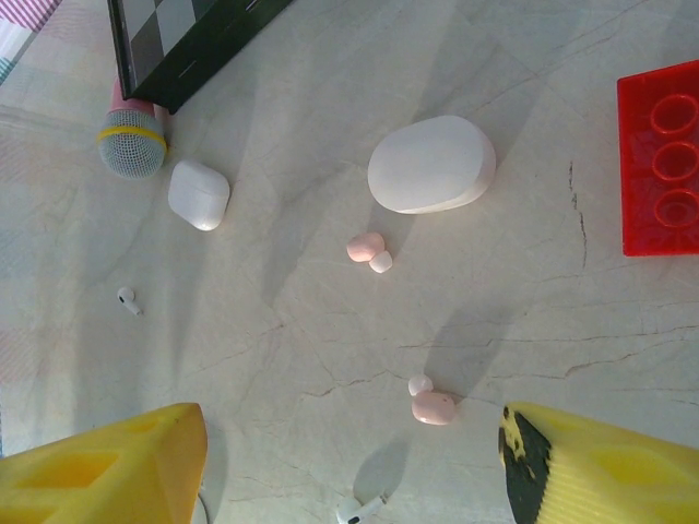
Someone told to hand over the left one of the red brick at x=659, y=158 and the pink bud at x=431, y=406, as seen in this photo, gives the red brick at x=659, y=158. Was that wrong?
Yes.
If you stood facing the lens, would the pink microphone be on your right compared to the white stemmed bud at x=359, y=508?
Yes.
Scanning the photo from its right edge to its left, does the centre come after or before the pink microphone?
Before.
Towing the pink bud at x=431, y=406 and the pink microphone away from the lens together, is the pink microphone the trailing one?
No.
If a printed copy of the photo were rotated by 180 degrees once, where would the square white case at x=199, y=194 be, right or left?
Right.
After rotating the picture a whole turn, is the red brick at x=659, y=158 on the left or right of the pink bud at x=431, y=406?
Right.
